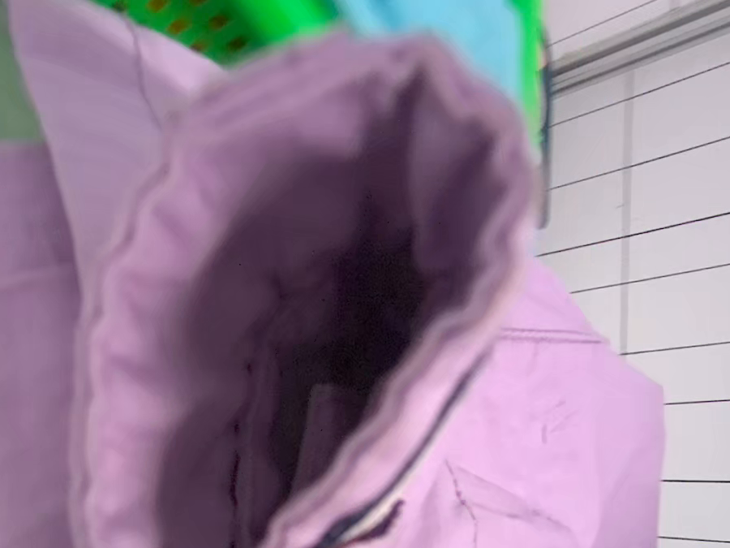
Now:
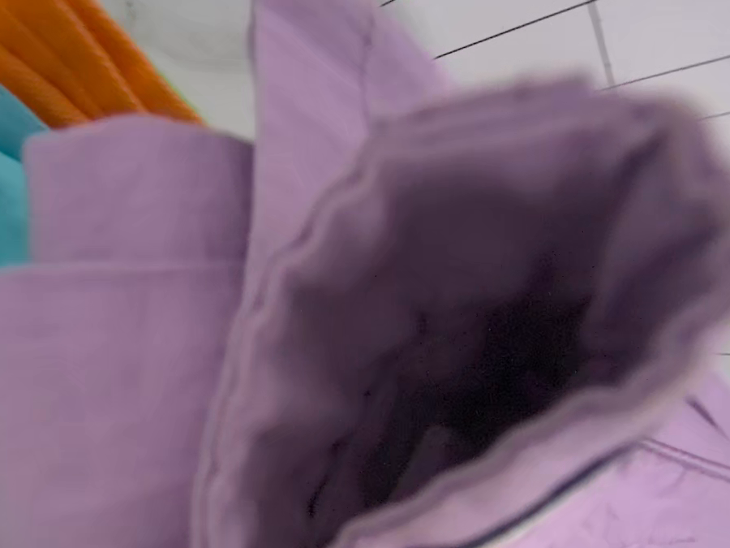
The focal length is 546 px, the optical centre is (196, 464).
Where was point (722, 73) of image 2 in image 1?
out of view
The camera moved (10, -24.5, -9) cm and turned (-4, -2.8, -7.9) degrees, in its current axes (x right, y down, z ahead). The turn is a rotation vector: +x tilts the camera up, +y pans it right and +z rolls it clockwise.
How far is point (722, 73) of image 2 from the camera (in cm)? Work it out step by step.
In image 1: out of view, so can't triangulate
Depth by eye ≈ 35.1 cm
